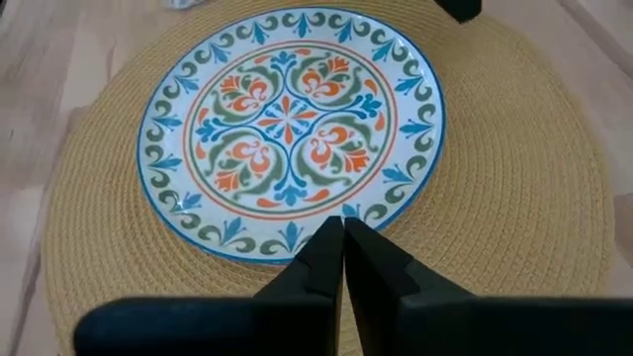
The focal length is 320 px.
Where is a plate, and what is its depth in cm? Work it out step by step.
Position in the image: (291, 133)
Edges: (142, 183), (437, 80)
Size in the image = √((437 − 142)² + (183 − 80)²) = 312 px
Actual size ≈ 20.3 cm
Distance = focal length × actual size / size in the image = 320 × 20.3 / 312 = 20.8 cm
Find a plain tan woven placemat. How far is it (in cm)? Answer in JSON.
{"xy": [506, 223], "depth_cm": 18.4}
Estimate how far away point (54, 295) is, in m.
0.202
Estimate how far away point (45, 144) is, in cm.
26.2
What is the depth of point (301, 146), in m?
0.221
